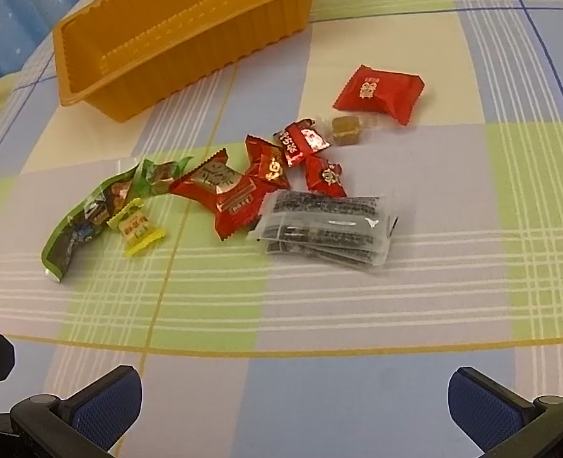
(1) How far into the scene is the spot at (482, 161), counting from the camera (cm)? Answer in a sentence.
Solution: It's roughly 30.8 centimeters from the lens.
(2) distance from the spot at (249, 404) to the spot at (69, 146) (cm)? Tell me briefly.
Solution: ~33.2 centimeters
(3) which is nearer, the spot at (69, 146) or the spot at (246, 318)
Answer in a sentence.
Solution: The spot at (246, 318) is nearer the lens.
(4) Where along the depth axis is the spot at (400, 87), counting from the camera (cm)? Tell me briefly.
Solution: About 33.7 centimeters.
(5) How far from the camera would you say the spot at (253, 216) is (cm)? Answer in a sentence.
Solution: It's roughly 31.7 centimeters from the lens.
